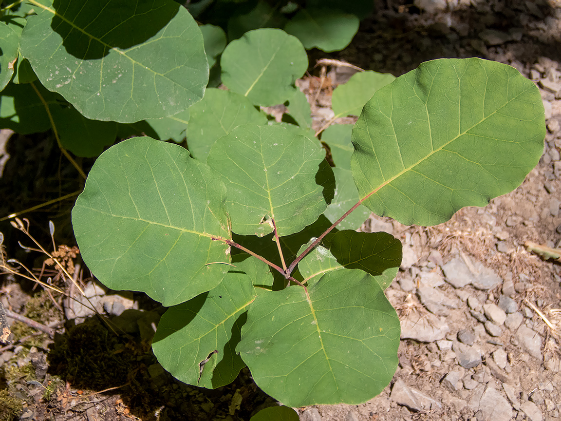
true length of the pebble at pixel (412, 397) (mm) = 24
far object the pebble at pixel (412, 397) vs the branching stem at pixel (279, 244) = pebble
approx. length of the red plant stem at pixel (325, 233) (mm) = 45
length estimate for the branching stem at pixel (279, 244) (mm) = 21
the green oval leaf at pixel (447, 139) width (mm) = 50
